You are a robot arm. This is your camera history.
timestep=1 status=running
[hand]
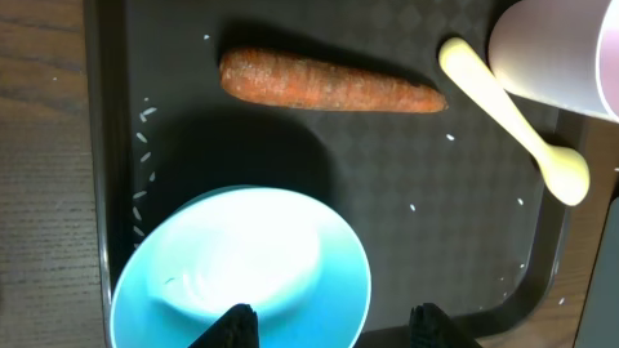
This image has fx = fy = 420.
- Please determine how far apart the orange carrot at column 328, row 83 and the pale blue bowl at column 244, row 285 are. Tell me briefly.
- Straight line: 122 millimeters.
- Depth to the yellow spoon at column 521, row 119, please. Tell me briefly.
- Maybe 262 millimeters.
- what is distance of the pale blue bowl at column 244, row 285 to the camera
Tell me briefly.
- Depth: 240 millimeters.
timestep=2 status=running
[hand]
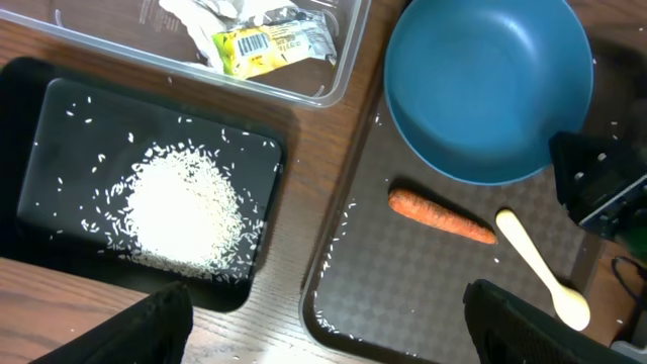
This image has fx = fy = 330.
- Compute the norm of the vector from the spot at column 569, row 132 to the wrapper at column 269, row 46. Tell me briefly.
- About 278 millimeters, straight-line.
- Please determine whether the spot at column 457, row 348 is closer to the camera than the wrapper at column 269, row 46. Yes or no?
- No.
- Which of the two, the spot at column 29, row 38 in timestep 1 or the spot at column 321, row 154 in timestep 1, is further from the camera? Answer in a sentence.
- I think the spot at column 321, row 154 in timestep 1.
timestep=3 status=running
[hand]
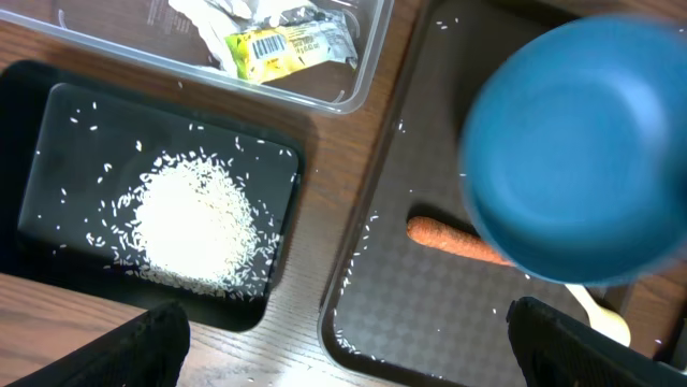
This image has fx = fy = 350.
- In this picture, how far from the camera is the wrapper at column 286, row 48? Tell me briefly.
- 291 millimeters from the camera.
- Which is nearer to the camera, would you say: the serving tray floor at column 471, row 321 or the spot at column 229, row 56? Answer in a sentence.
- The spot at column 229, row 56 is closest.
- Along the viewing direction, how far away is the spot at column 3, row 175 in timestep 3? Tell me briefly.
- Roughly 317 millimeters from the viewpoint.
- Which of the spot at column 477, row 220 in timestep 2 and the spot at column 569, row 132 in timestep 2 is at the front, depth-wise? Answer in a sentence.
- The closer one is the spot at column 569, row 132 in timestep 2.
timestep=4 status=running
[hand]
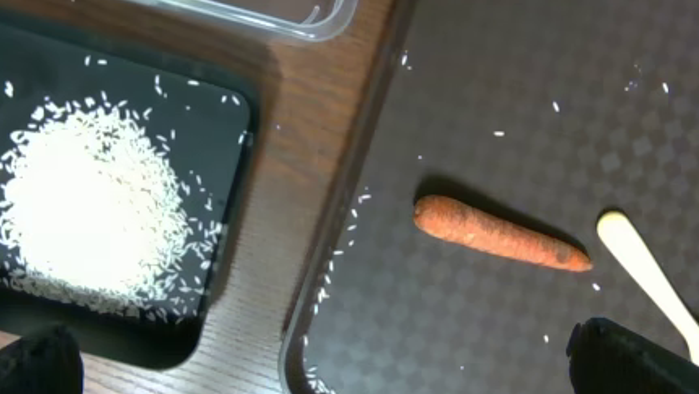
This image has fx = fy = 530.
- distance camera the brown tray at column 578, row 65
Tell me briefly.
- Somewhere near 359 millimeters.
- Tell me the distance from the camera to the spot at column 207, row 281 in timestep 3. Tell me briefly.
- Roughly 351 millimeters.
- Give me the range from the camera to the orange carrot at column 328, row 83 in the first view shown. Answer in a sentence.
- The camera is 203 millimeters from the orange carrot at column 328, row 83 in the first view shown.
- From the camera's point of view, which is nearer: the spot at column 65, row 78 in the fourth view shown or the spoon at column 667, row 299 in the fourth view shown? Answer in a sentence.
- That would be the spot at column 65, row 78 in the fourth view shown.
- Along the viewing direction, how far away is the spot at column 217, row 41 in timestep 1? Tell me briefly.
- Maybe 206 millimeters.
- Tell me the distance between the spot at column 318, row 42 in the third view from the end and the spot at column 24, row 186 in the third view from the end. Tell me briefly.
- Around 336 millimeters, point to point.
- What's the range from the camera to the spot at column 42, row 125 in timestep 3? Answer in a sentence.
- It's about 334 millimeters away.
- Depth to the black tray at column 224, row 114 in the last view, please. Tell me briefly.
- About 340 millimeters.
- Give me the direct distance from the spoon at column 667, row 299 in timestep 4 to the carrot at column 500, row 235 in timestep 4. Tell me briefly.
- About 132 millimeters apart.
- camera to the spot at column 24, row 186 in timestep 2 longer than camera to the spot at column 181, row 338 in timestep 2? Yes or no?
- Yes.
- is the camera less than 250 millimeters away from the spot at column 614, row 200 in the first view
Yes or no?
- No.
